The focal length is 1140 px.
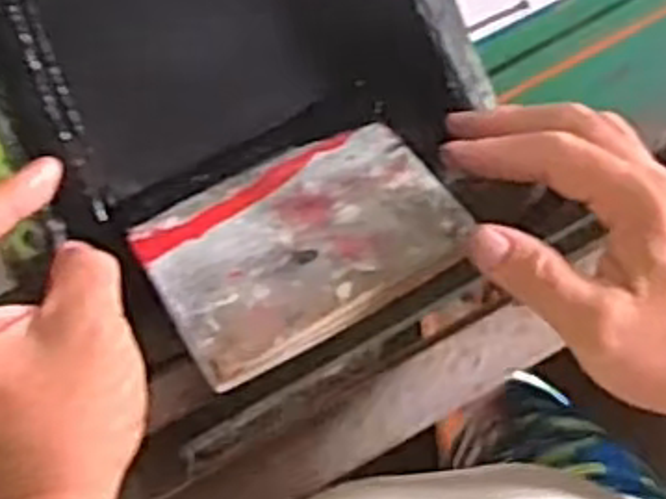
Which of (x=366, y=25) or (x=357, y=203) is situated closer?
(x=357, y=203)

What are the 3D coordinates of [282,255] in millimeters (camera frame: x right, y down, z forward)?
(-21, 2, 481)

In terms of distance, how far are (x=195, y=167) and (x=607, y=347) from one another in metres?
0.21

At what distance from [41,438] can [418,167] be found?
19.3 centimetres

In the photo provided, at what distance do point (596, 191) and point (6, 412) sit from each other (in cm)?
23.9

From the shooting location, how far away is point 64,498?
0.44 meters

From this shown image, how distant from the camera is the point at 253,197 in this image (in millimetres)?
503

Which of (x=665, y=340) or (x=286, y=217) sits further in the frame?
(x=286, y=217)

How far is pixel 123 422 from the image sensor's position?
0.45m

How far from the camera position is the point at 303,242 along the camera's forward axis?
0.48 metres

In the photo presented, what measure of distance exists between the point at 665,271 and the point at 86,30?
10.81 inches

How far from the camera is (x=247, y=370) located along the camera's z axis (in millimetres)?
448

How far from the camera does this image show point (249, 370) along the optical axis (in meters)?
0.45

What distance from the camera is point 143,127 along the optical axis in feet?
1.73

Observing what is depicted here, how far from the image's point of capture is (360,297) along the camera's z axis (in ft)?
1.52

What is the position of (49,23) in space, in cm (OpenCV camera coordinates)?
(-12.5, -10.0, 51.5)

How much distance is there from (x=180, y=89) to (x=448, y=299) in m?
0.17

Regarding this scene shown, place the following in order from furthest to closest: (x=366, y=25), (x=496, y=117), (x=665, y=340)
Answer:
(x=366, y=25) → (x=496, y=117) → (x=665, y=340)

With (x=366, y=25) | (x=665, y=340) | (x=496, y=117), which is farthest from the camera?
(x=366, y=25)

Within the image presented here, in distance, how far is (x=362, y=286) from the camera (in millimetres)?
466

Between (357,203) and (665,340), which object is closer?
(665,340)

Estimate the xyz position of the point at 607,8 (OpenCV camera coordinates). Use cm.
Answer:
(14.2, -12.5, 58.4)

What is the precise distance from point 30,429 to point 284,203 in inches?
5.60
